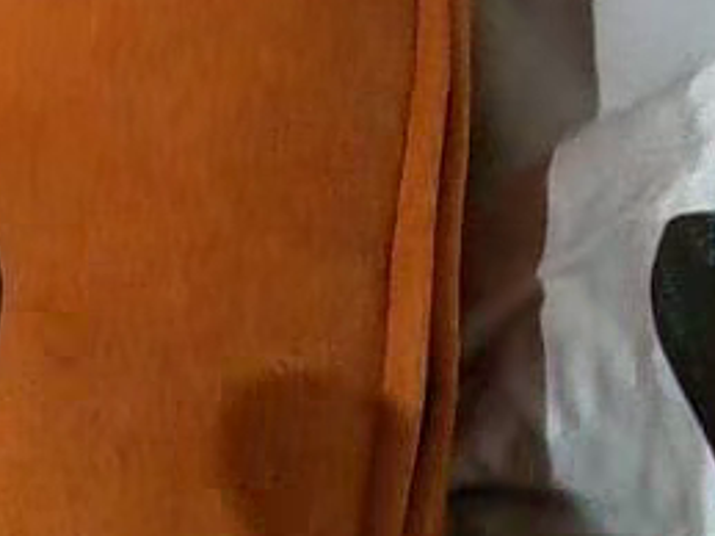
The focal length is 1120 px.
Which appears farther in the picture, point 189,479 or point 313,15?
point 313,15

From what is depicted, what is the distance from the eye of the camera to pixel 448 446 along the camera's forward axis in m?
0.176

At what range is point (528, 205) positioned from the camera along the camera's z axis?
0.217 meters

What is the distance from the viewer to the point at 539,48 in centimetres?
22.7

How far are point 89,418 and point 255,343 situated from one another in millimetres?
26

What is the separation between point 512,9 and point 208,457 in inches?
4.81

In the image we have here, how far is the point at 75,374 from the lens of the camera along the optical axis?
0.528ft

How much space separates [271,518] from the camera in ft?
0.523

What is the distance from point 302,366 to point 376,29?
0.202ft

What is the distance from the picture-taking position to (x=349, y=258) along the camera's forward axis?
176 mm

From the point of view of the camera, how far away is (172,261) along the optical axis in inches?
6.64

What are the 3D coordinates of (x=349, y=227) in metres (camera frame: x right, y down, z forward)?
(-0.001, -0.006, 0.178)

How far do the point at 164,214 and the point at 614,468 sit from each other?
0.077 meters

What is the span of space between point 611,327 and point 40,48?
0.341ft

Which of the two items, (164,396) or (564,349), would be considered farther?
(564,349)

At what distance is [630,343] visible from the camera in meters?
0.178

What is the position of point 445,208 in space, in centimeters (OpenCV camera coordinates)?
(1.4, -1.0, 18.5)

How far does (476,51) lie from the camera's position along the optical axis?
0.237 m

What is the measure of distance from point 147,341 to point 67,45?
54mm

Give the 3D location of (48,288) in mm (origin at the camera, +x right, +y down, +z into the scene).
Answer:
(-47, 3, 166)
